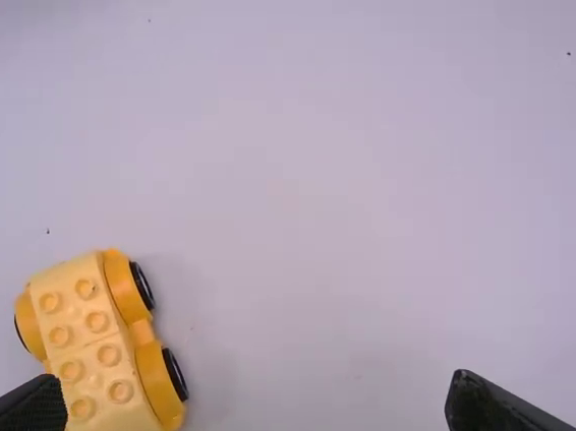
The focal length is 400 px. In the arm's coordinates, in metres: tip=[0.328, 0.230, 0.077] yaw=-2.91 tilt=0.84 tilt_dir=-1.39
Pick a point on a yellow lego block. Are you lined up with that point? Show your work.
Yellow lego block: at (83, 317)
Spot straight below the gripper: (242, 403)
Offset right in the image ≈ -0.069 m
Offset up in the image ≈ 0.034 m
Image right, in the arm's axes = (cos(yaw), sin(yaw)) = (cos(-2.91), sin(-2.91)) = (-0.973, -0.230)
Image up, in the arm's axes = (-sin(yaw), cos(yaw)) = (0.230, -0.973)
Move = offset right * image right + offset up * image up = -0.069 * (-0.973, -0.230) + 0.034 * (0.230, -0.973) = (0.075, -0.017) m
Goal = tip + move = (0.328, 0.230) + (0.075, -0.017) = (0.403, 0.213) m
Length of the move = sqrt(0.075^2 + (-0.017)^2) = 0.077 m
Lined up (within 0.02 m)? 0.077 >= 0.02, so no
